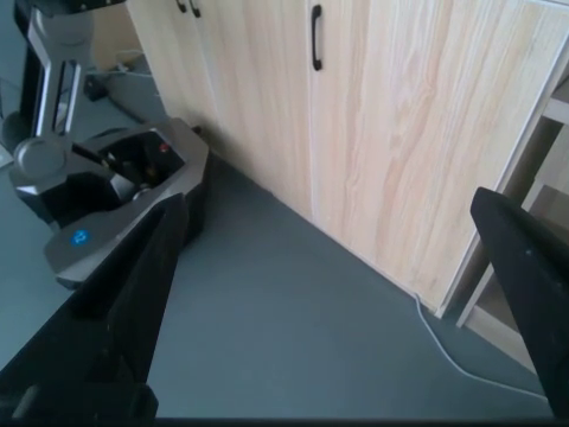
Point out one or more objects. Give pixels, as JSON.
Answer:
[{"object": "white cable", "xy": [458, 368]}]

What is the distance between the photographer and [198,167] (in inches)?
43.33

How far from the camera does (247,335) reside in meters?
1.005

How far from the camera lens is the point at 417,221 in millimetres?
837

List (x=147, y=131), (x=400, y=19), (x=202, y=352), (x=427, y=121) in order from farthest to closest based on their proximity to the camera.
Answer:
(x=147, y=131) → (x=202, y=352) → (x=427, y=121) → (x=400, y=19)

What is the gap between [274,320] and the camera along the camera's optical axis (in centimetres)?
102.4

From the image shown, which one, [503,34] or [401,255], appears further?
[401,255]

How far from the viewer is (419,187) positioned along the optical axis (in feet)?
2.551

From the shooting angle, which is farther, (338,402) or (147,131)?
(147,131)

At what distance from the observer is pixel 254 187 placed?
4.302ft

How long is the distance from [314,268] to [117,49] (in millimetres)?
1265

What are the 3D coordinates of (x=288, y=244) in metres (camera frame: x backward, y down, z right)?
(-1.164, 0.098, 0.015)

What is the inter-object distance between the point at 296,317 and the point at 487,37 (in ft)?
2.492

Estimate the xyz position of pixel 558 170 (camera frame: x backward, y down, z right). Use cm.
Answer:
(-57.7, -6.5, 41.4)

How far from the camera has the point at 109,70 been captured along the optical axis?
65.91 inches

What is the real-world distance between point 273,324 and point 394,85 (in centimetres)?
65.6

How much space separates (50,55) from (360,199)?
712 millimetres

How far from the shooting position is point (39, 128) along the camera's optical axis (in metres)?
0.841
